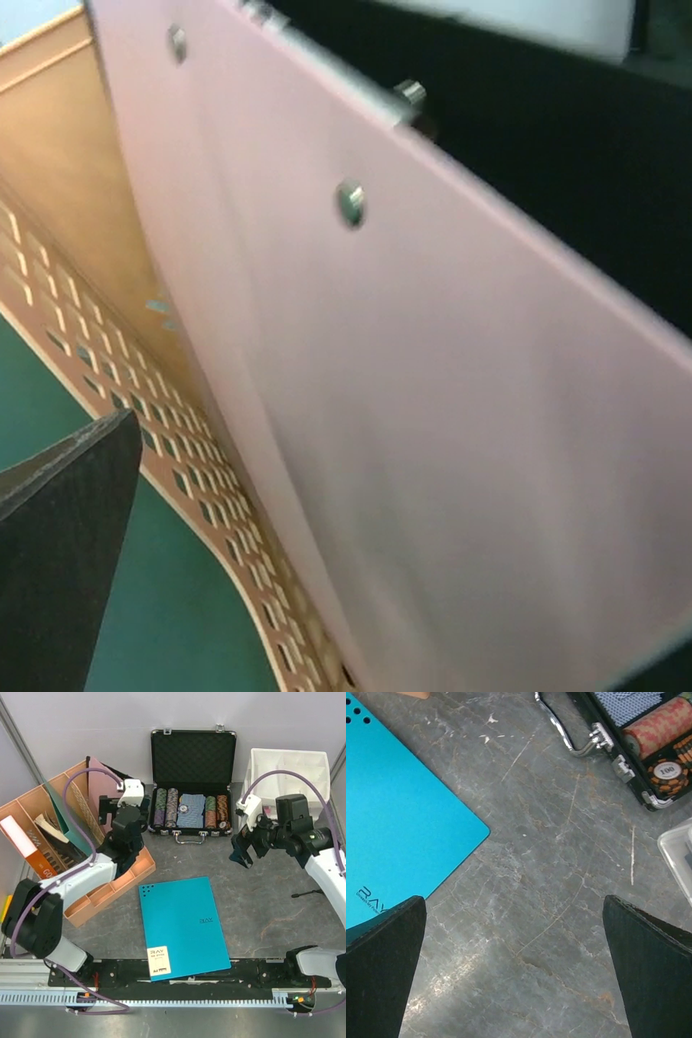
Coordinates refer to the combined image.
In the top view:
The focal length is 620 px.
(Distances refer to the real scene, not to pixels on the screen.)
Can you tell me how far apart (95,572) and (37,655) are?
0.024 metres

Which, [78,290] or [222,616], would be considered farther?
[222,616]

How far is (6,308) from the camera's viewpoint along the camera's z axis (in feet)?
0.628

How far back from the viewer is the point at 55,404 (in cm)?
29.0

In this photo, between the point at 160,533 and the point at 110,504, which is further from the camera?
the point at 160,533

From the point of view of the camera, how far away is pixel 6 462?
0.253m

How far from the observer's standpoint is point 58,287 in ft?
0.815

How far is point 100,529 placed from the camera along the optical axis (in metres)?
0.121

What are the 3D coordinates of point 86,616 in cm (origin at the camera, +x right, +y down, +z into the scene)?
(-4.9, 5.1, 11.4)

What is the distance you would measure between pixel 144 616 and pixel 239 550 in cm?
4.9

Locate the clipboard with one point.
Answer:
(457,373)

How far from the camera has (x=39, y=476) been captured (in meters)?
0.100

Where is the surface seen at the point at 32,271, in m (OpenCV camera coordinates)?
(-0.117, -0.028, 0.229)

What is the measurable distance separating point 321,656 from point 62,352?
8.33 inches

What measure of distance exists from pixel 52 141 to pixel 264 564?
0.702 ft

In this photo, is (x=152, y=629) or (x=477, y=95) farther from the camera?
(x=152, y=629)

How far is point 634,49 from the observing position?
354 millimetres

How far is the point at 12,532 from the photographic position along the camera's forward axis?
87 mm
